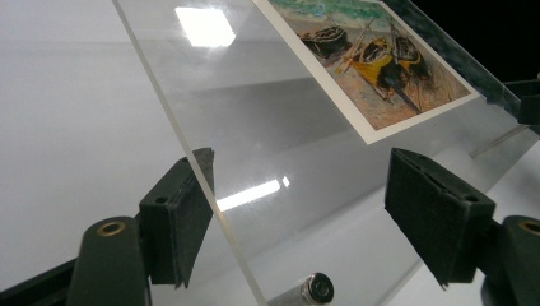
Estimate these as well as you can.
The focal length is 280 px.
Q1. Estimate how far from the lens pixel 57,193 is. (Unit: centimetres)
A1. 12.7cm

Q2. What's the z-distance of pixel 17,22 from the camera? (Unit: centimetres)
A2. 18.9cm

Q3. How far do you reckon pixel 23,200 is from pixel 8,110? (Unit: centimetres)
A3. 5.9cm

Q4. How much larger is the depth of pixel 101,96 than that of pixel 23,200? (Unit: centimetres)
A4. 5.3cm

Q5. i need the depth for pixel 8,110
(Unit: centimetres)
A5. 14.5cm

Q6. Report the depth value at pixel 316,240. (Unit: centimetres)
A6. 14.9cm

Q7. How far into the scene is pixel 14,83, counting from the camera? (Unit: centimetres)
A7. 15.7cm

